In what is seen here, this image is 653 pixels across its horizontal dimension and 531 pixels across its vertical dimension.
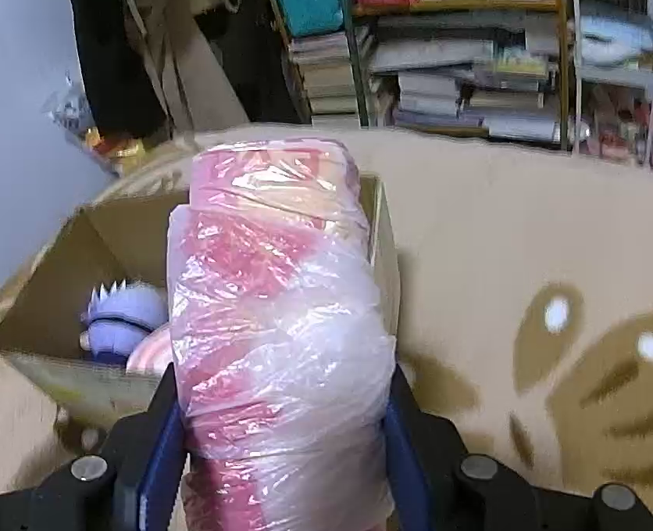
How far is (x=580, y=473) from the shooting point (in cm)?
23.7

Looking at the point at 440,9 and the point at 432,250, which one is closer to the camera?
the point at 432,250

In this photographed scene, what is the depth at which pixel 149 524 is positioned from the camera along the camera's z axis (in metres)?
0.07

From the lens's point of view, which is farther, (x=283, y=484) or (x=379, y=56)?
(x=379, y=56)

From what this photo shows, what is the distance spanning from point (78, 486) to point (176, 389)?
0.04 meters

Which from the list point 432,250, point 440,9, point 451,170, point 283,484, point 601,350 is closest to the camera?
point 283,484

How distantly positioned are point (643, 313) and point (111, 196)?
2.131ft

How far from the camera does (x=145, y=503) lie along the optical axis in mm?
69

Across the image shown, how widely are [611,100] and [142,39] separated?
46.99 inches

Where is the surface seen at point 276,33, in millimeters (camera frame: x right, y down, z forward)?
(-121, -607, 1155)

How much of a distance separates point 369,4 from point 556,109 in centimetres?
49.5

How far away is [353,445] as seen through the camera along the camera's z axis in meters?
0.10

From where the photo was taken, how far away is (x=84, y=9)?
37.29 inches

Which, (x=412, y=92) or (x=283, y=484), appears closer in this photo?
(x=283, y=484)

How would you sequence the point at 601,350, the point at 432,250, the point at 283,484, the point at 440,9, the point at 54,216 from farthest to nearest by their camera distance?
the point at 54,216 → the point at 440,9 → the point at 432,250 → the point at 601,350 → the point at 283,484

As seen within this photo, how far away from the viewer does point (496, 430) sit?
0.896 feet

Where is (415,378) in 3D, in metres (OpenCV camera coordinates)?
(0.060, 0.076, 0.315)

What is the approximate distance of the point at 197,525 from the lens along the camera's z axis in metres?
0.10

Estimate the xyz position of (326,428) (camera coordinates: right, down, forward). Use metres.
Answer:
(0.000, 0.034, 0.097)

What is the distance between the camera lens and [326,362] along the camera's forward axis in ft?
0.33

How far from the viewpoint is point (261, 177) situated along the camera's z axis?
0.402ft

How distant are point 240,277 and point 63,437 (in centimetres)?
32.3

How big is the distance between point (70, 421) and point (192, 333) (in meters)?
0.32
